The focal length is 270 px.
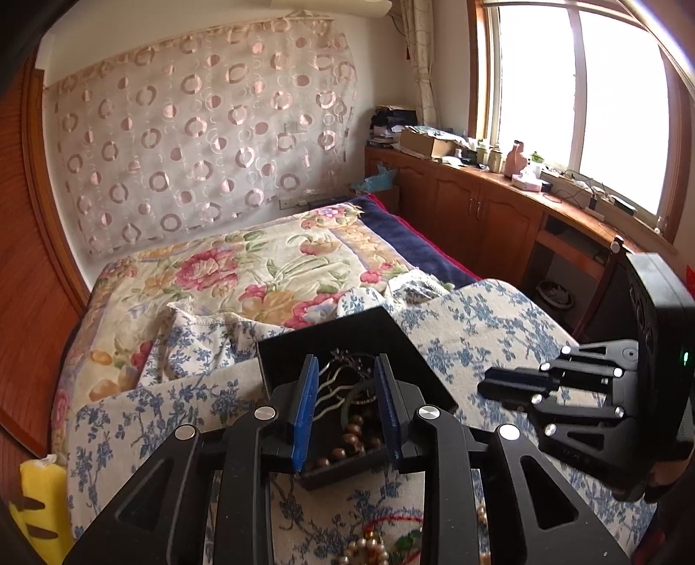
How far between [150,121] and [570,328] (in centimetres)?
287.3

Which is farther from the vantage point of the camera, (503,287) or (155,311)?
(155,311)

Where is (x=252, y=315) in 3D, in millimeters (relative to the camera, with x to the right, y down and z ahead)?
(-271, 57, 729)

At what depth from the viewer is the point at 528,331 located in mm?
303

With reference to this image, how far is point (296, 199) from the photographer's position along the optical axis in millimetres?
1965

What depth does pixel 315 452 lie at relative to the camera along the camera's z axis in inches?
7.62

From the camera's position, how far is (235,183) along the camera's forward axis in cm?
168.1

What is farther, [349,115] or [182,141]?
[349,115]

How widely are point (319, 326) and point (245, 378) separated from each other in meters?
0.103

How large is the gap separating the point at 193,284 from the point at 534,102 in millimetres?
2162

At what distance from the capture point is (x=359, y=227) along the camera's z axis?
3.949 ft

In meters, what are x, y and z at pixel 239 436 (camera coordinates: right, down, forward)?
(-0.030, 0.040, 0.064)

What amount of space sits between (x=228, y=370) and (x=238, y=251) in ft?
2.900

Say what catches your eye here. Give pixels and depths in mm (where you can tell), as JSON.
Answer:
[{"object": "green bangle", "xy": [352, 397]}, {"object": "wooden beads", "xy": [347, 439], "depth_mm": 183}]

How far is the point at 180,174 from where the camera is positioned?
56.46 inches

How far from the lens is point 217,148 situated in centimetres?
147.1

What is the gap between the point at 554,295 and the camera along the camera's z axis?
1.210 metres

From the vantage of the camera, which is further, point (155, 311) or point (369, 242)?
point (369, 242)
